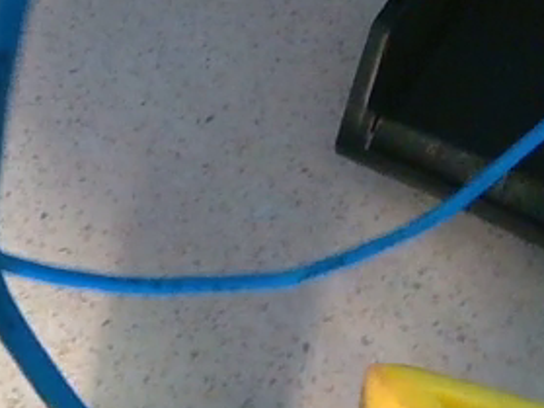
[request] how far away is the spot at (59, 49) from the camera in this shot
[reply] 46.0 centimeters
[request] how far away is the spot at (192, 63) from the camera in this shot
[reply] 44.4 centimeters
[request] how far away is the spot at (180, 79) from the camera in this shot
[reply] 43.9 centimeters
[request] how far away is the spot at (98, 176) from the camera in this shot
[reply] 41.5 centimeters
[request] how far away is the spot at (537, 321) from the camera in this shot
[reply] 36.0 centimeters
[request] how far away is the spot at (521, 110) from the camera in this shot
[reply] 40.1 centimeters
